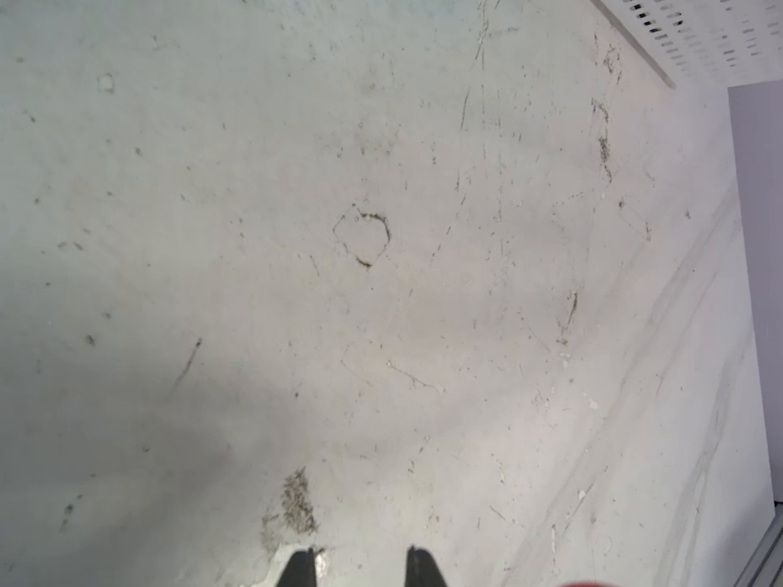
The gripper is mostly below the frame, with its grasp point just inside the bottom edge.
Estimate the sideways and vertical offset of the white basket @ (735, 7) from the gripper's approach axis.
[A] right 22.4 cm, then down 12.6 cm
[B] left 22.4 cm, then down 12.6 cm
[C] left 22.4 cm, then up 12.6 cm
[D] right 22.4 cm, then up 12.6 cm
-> [D] right 22.4 cm, then up 12.6 cm
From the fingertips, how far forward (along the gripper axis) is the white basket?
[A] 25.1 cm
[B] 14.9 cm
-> [A] 25.1 cm
